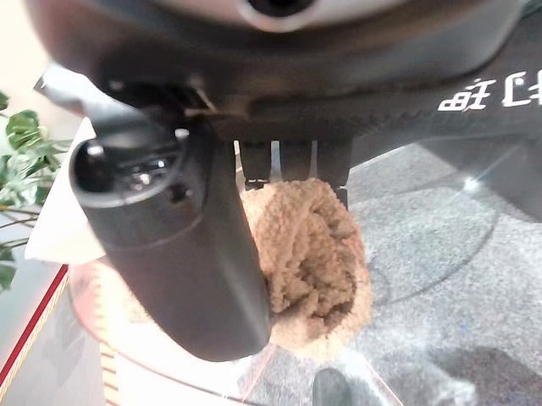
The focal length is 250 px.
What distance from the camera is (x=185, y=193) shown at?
58mm

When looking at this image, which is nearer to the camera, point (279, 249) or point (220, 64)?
point (220, 64)

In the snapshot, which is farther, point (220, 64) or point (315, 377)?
point (315, 377)

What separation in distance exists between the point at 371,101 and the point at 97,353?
1201 mm

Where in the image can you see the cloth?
[315,257]

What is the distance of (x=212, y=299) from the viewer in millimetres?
75

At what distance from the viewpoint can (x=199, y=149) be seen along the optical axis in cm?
6.0

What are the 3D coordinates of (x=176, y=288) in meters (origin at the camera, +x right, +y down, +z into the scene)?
(-0.026, 0.021, 0.070)

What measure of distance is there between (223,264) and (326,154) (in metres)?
0.06

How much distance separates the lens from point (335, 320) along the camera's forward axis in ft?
0.32

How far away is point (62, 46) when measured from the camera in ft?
0.14

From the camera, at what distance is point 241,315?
81 mm

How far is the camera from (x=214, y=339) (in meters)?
0.08

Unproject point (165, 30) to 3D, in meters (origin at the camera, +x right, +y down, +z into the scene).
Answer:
(-0.018, -0.032, 0.045)

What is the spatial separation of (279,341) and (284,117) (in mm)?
80

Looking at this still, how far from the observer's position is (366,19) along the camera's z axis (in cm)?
4.1

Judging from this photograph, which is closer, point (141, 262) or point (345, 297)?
point (141, 262)

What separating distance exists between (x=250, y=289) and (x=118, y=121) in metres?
0.06
